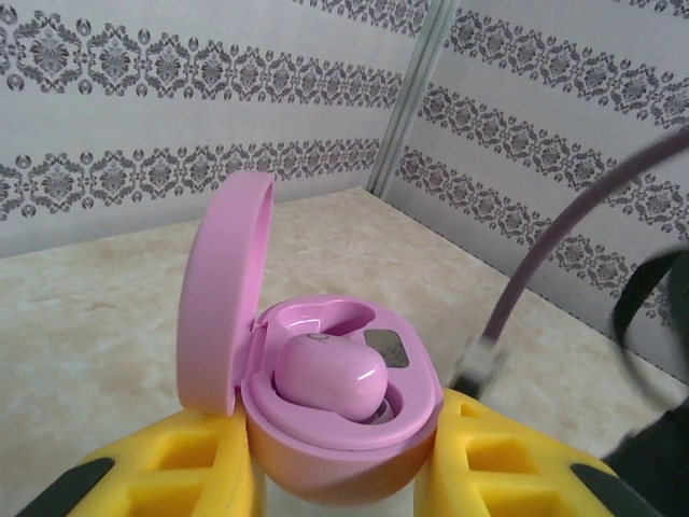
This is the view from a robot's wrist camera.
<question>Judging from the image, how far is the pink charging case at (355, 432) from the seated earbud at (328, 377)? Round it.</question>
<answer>roughly 1 centimeter</answer>
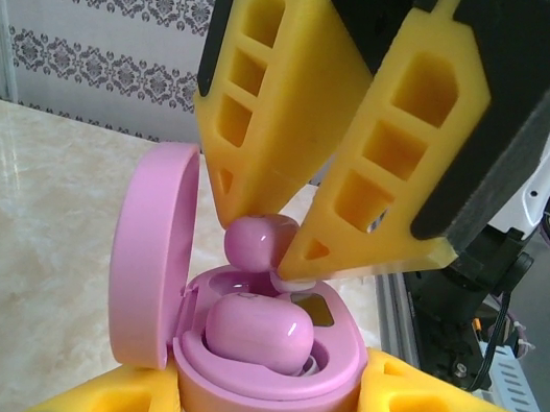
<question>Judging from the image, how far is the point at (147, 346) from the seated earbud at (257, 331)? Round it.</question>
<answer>roughly 2 centimeters</answer>
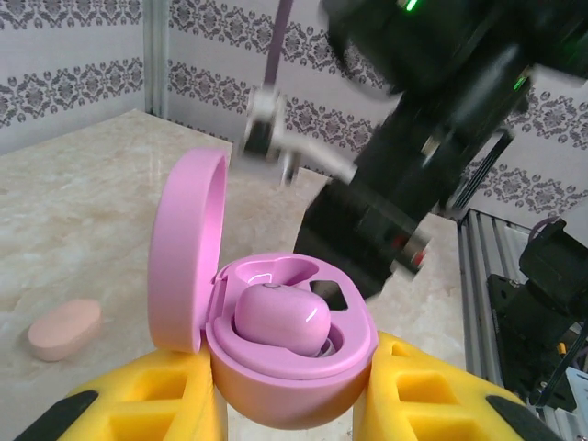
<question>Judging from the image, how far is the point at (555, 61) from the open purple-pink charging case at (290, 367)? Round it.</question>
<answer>roughly 21 centimeters</answer>
